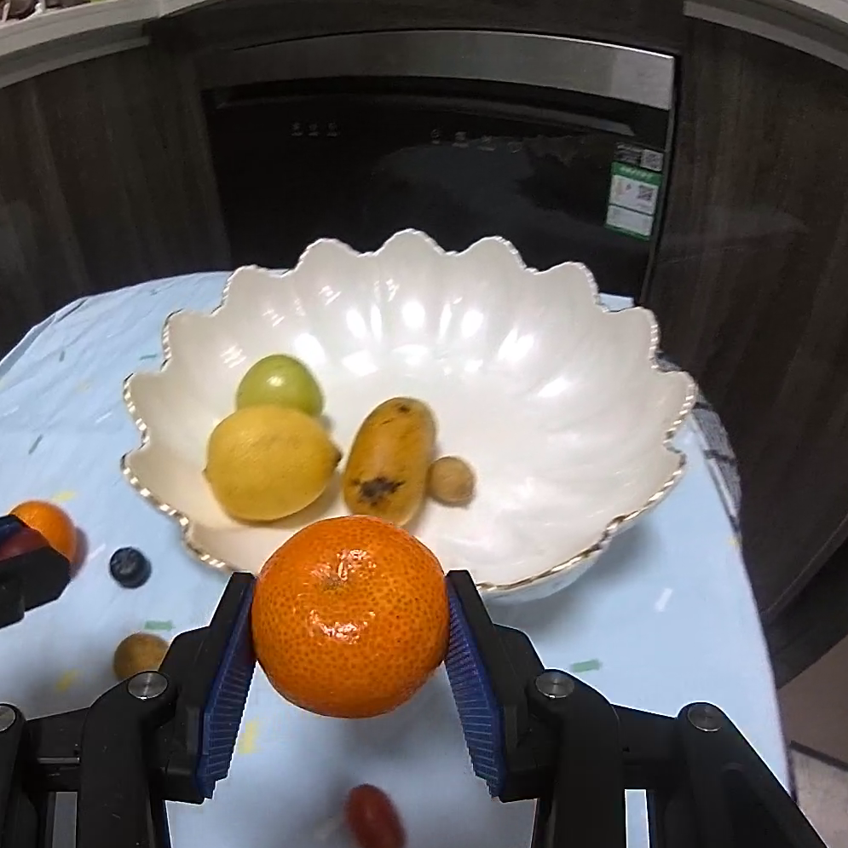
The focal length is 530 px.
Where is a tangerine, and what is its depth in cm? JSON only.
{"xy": [348, 608], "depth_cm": 9.6}
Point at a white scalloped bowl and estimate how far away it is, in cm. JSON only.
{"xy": [542, 385], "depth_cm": 30.5}
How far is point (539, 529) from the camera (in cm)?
23.1
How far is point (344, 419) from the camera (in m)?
0.314
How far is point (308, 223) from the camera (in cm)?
63.6
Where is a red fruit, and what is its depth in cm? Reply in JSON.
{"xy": [372, 816], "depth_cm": 15.0}
